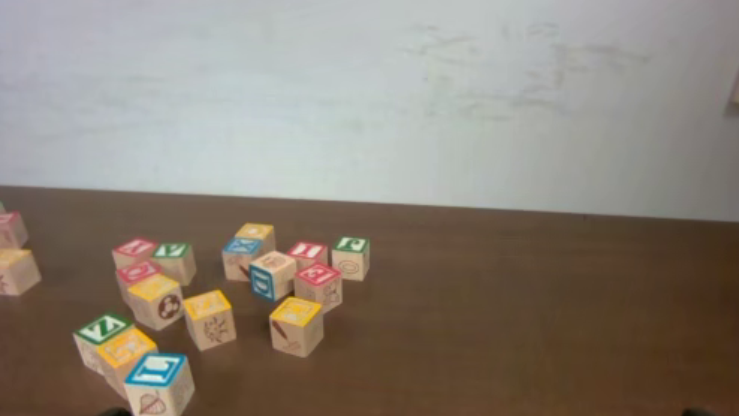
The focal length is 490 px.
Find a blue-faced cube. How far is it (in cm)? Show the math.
Location: (159, 383)
Endpoints: (124, 386), (193, 386)
Size in the image = 193 - 124 = 69 px
Physical size: about 4.3 cm
Distance from the camera = focal length * physical size / size in the image = 490 * 4.3 / 69 = 30.5 cm
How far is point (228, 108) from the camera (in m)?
0.589
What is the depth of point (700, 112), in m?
0.540
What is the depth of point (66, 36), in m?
0.563
